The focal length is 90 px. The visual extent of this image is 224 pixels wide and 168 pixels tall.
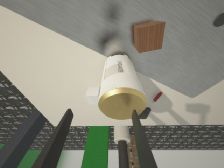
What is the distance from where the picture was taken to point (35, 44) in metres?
0.181

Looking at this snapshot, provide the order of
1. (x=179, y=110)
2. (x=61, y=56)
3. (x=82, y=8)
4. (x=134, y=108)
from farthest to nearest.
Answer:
(x=179, y=110), (x=61, y=56), (x=82, y=8), (x=134, y=108)

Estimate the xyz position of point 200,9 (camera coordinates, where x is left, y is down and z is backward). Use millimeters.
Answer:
(-147, -124, -144)

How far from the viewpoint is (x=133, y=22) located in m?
0.156

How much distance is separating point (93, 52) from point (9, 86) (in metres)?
2.190

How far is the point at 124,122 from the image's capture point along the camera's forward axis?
1.252 feet

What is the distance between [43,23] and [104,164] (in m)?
1.523

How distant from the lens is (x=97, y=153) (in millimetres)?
1223

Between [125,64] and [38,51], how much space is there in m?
0.195

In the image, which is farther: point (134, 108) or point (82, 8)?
point (82, 8)

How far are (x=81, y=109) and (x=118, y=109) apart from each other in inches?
9.83

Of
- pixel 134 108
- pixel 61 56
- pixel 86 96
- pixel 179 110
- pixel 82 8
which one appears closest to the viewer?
pixel 134 108

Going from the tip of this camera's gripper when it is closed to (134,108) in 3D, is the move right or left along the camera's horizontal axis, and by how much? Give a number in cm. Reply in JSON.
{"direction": "right", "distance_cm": 4.1}

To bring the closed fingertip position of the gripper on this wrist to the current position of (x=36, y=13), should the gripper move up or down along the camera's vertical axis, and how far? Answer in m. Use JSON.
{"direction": "up", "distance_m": 0.157}

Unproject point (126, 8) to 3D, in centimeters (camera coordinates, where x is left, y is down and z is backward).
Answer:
(-2.4, -12.6, -14.4)

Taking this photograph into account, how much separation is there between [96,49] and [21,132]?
1.649 m

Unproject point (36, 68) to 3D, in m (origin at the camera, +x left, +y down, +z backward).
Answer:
(0.189, -0.040, -0.216)

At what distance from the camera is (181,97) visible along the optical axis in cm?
27.7

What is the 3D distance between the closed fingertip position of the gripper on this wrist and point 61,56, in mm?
168

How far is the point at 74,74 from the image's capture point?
226 millimetres

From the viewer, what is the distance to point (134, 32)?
0.525ft

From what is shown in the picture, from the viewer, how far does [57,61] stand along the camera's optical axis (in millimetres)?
204

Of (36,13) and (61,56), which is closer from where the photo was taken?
(36,13)

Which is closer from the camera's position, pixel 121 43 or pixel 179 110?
pixel 121 43

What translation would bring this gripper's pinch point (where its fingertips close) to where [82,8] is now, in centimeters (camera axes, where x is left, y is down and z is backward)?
(3.8, -16.1, -3.8)

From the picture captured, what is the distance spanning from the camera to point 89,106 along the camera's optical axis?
1.026 ft

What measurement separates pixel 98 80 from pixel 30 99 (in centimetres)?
25.1
